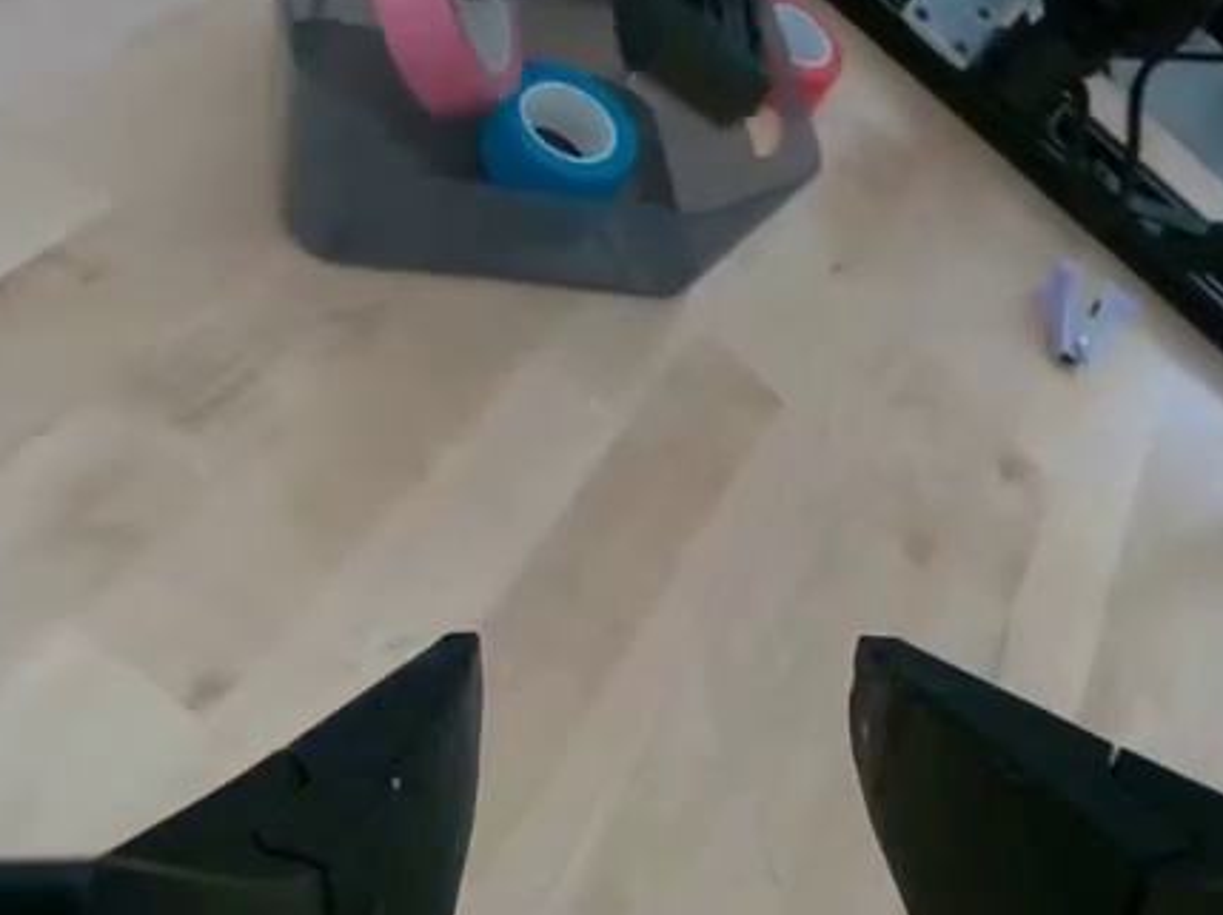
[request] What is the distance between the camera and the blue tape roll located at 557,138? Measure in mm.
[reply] Close to 357 millimetres.
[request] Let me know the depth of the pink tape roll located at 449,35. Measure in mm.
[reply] 300 millimetres from the camera.
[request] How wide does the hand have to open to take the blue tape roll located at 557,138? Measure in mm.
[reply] I'd say 59 millimetres.
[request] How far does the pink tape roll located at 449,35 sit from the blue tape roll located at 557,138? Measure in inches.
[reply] Best guess: 2.7 inches.
